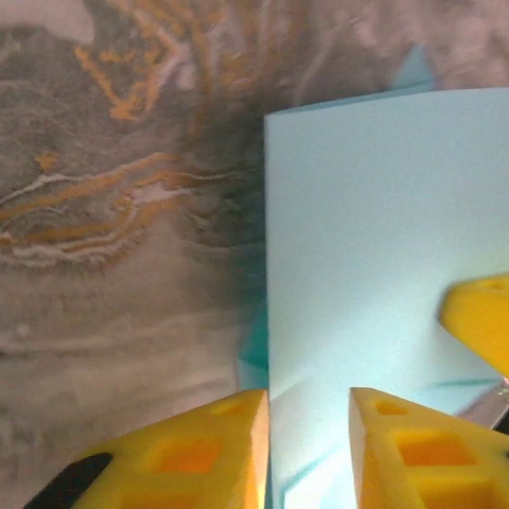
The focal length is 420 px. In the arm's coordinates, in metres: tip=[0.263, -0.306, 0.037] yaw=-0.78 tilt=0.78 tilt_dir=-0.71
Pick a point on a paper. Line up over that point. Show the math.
Paper: at (402, 233)
Spot straight below the gripper: (241, 363)
Offset right in the image ≈ 0.045 m
Offset up in the image ≈ 0.028 m
Image right, in the arm's axes = (cos(yaw), sin(yaw)) = (cos(-0.78), sin(-0.78)) = (0.711, -0.703)
Image up, in the arm's axes = (-sin(yaw), cos(yaw)) = (0.703, 0.711)
Move = offset right * image right + offset up * image up = 0.045 * (0.711, -0.703) + 0.028 * (0.703, 0.711) = (0.052, -0.012) m
Goal = tip + move = (0.263, -0.306) + (0.052, -0.012) = (0.315, -0.318) m
Distance to move = sqrt(0.052^2 + (-0.012)^2) = 0.053 m
Lined up before moving (within 0.02 m)? 0.053 >= 0.02, so no
